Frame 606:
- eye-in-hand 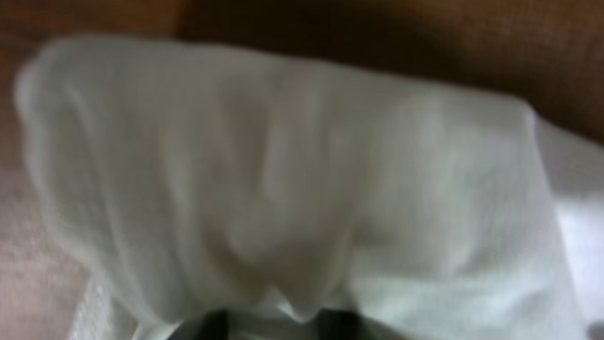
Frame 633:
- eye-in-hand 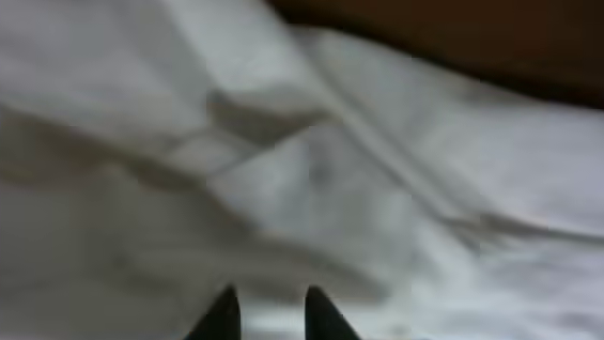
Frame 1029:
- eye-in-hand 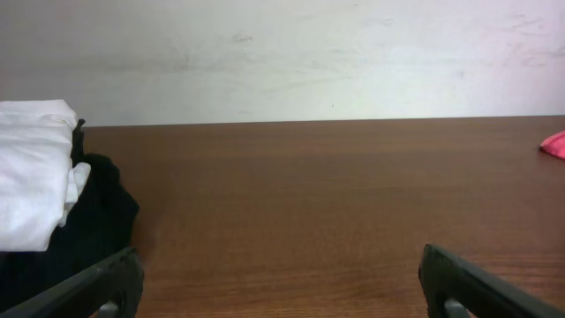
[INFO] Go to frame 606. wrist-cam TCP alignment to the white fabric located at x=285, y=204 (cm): right 0, up 3
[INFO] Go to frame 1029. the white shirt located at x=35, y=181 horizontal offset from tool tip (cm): left 23
